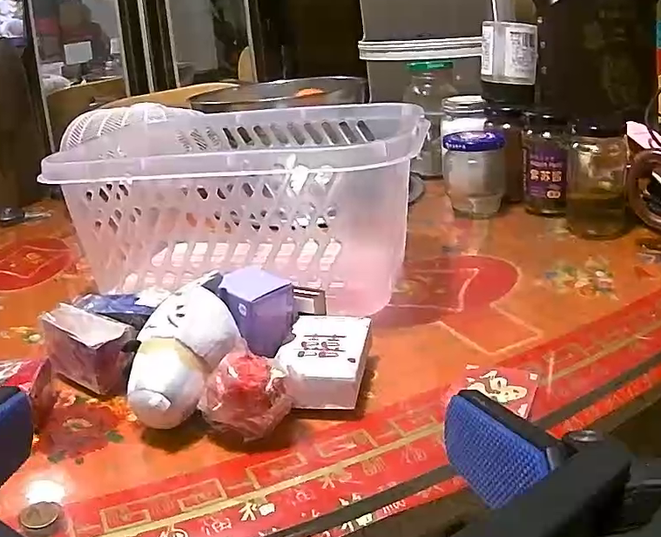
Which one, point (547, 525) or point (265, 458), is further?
point (265, 458)

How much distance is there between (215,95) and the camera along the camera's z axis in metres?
1.11

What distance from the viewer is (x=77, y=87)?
1338 mm

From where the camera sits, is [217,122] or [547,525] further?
[217,122]

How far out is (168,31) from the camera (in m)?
1.40

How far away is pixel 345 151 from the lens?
0.39 metres

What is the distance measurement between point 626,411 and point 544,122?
347mm

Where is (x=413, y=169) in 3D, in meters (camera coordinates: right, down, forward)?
(0.106, -0.124, 0.816)

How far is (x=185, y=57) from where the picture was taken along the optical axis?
4.779ft

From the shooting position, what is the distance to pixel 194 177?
42.2 cm

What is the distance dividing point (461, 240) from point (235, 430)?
333mm

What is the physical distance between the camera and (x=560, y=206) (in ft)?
2.05

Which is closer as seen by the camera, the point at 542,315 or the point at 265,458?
the point at 265,458

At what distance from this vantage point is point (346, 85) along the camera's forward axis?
42.17 inches

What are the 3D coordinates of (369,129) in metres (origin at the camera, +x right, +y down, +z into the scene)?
(0.035, -0.120, 0.557)

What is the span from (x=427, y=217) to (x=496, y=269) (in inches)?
5.99

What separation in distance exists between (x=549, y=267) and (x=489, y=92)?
10.16 inches

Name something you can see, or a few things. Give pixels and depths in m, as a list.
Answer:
- red wrapped ball (249,395): 0.319 m
- white box (327,351): 0.363 m
